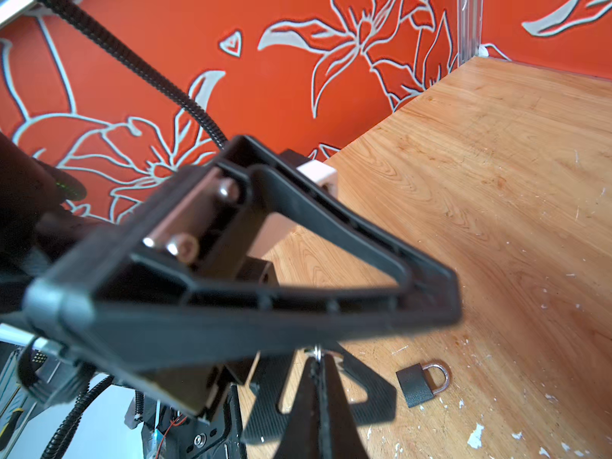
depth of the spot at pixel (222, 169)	7.5 centimeters
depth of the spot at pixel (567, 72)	42.2 centimeters
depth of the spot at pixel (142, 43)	41.2 centimeters
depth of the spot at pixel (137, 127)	47.4 centimeters
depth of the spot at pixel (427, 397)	25.6 centimeters
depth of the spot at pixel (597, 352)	22.6 centimeters
